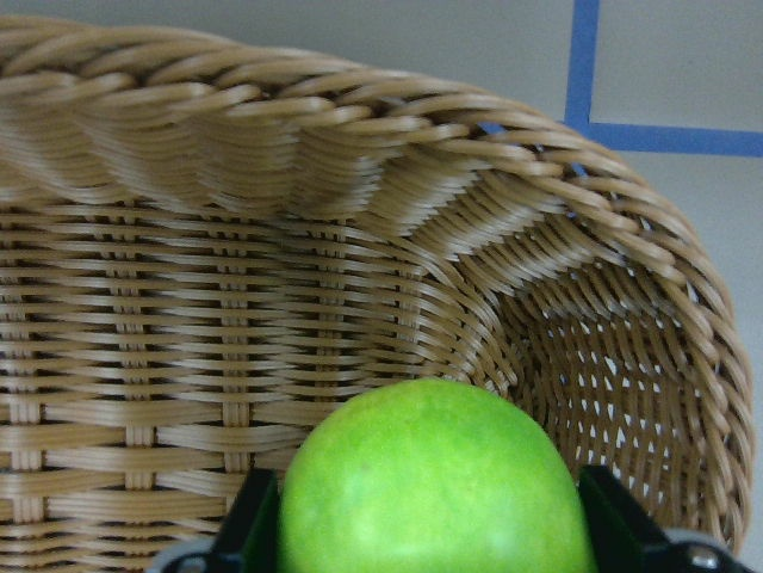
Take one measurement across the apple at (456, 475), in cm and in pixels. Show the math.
Physical size ≈ 7.8 cm
Opposite edges: (286, 475), (570, 475)
Size in pixels = 570 - 286 = 284 px
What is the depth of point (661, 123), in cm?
21.7
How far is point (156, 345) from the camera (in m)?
0.184
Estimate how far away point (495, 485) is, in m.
0.135
